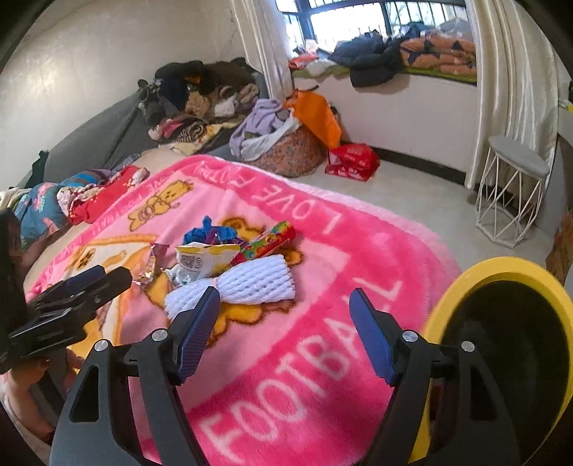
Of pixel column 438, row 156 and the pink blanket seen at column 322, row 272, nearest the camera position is the pink blanket seen at column 322, row 272.
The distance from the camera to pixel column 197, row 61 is 116.9 centimeters.
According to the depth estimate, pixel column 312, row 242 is 28.4 centimeters from the camera.
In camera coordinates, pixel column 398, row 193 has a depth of 112.8 centimeters.
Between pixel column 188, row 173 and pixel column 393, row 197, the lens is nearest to pixel column 188, row 173.
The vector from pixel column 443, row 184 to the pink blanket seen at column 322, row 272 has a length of 131.7 centimeters.
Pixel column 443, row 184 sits 108.6 centimeters from the camera.
